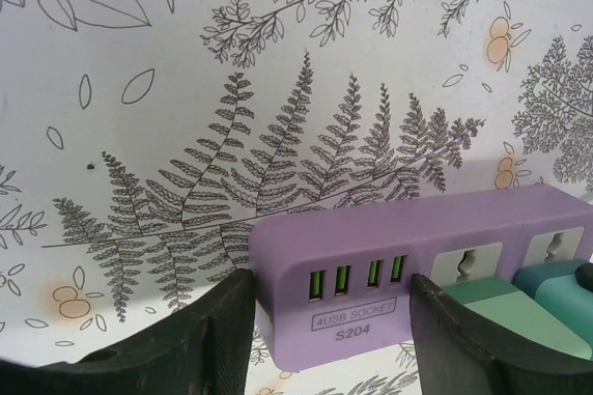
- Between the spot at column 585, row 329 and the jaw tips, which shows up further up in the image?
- the jaw tips
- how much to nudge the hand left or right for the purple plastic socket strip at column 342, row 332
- right 0.4 cm
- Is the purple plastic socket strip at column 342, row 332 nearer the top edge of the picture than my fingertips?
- no
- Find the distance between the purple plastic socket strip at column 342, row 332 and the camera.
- 14.7 cm
